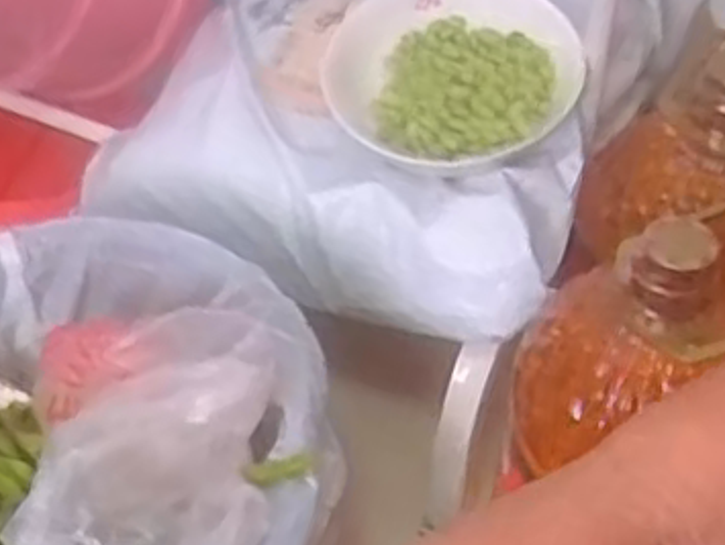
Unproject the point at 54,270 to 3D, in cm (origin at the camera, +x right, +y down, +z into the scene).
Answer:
(-19.2, -0.1, 71.3)

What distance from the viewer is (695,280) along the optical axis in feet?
1.984

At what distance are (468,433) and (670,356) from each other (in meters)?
0.221

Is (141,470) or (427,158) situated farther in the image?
(427,158)

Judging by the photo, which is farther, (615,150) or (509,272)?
(615,150)

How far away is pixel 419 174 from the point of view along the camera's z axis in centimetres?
79.1

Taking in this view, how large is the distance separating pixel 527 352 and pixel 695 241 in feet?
0.410

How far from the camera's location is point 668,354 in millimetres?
630

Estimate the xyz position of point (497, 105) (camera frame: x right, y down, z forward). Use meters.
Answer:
(0.095, -0.118, 0.822)

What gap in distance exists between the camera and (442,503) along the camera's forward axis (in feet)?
2.778

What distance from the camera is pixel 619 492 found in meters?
0.314

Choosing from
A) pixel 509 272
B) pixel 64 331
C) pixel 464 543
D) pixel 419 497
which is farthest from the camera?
pixel 419 497

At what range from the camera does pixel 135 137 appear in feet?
2.851

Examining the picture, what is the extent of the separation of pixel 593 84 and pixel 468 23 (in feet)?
0.362

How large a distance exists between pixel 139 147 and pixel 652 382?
16.83 inches

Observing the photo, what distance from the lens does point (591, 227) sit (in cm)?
79.7

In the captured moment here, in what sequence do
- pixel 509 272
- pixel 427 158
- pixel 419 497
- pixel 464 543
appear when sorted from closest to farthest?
pixel 464 543
pixel 509 272
pixel 427 158
pixel 419 497

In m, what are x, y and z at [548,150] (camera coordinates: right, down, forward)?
(0.130, -0.085, 0.810)

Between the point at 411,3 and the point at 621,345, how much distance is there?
13.75 inches

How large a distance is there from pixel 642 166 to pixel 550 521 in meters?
0.493

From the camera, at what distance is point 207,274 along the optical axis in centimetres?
71.8

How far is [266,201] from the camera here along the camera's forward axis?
0.812 meters

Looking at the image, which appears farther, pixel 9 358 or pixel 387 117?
pixel 387 117
